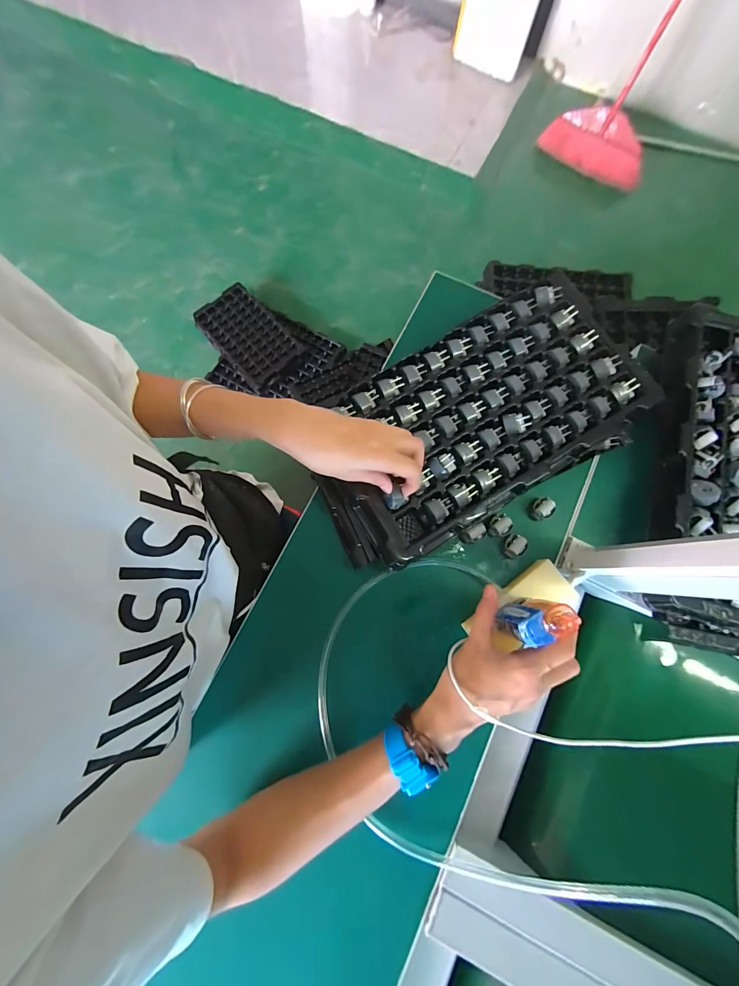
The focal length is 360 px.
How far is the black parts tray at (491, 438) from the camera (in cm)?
41.2
